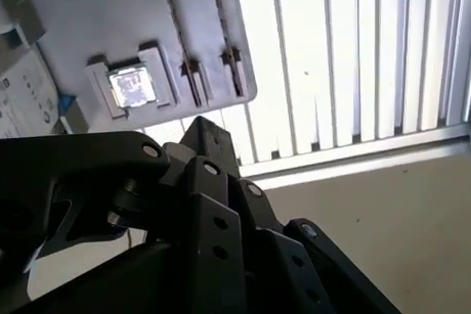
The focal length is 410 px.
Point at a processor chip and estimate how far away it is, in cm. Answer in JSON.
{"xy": [131, 82], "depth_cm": 34.6}
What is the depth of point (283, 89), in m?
0.368
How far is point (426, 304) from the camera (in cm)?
138.9
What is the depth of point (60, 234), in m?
0.096
